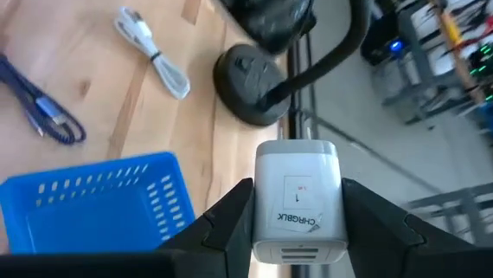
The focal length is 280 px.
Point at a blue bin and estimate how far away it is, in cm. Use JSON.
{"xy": [110, 205], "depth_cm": 24.3}
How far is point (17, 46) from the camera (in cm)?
24.2
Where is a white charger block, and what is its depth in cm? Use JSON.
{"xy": [300, 235], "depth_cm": 8.5}
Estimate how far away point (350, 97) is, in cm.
267.8
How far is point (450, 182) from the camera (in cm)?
373.1
